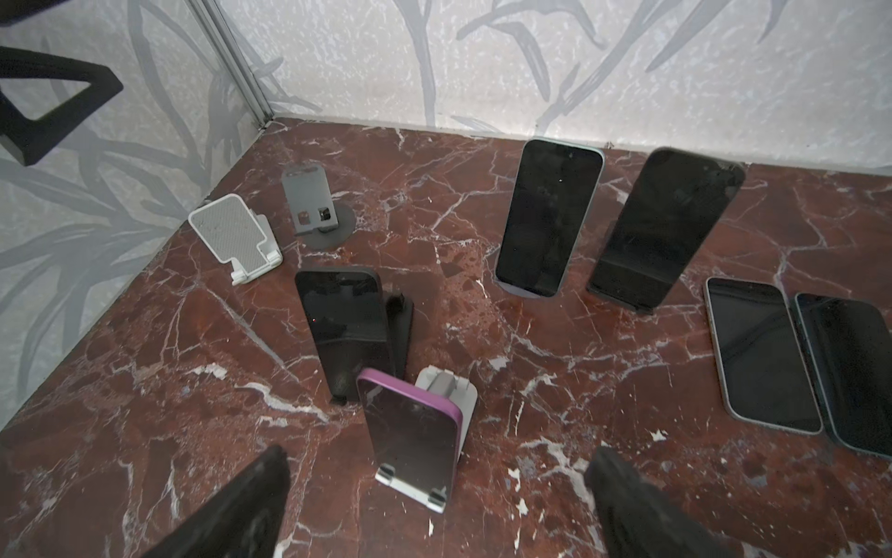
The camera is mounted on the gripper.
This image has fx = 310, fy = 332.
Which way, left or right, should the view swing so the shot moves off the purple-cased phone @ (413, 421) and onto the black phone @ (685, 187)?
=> right
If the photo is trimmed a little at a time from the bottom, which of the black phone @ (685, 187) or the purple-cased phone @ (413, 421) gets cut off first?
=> the purple-cased phone
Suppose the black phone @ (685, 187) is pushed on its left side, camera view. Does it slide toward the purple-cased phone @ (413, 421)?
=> no
